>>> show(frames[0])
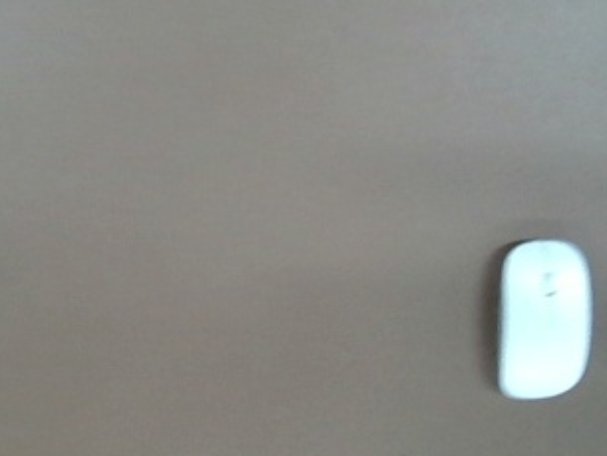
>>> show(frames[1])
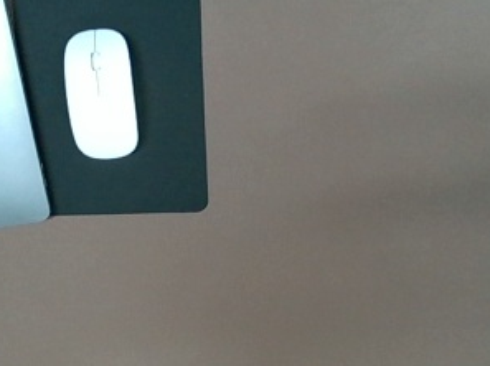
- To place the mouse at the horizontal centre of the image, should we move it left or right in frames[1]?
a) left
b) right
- b) right
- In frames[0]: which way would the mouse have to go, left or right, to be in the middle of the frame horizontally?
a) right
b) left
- b) left
